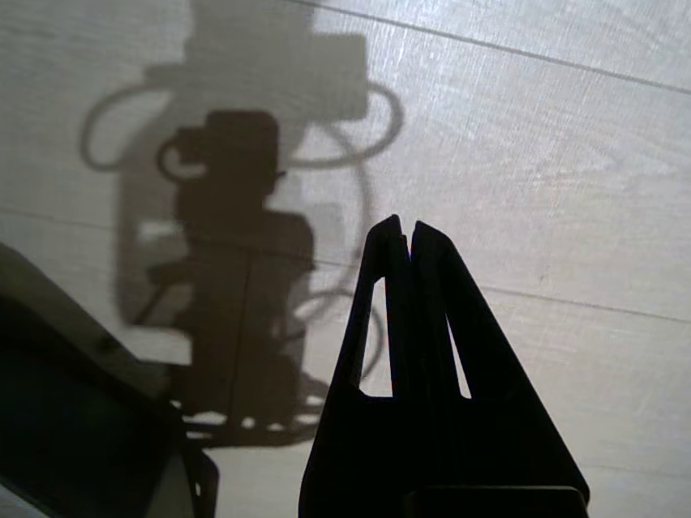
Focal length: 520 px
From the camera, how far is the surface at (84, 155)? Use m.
0.399 meters
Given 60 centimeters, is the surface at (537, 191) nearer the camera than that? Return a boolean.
true
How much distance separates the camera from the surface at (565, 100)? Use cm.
38.5 centimeters
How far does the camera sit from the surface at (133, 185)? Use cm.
41.0 centimeters
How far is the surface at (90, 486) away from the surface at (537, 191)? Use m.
0.384 meters
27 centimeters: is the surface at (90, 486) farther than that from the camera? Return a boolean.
true
